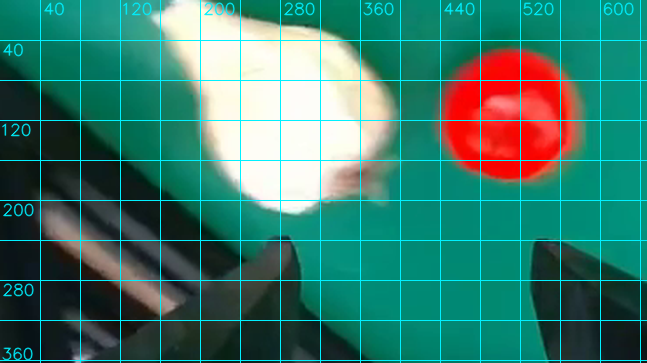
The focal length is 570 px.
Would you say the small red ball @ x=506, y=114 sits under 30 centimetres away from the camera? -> yes
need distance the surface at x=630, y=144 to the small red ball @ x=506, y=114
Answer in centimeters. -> 5.3
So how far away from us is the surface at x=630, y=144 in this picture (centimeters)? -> 15.6
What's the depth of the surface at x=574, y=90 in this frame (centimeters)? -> 14.9
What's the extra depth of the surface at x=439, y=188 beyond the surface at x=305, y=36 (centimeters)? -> 3.4
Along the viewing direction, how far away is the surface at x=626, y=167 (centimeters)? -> 16.1
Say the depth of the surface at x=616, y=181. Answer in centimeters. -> 16.4
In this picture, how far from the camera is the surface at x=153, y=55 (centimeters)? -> 16.2
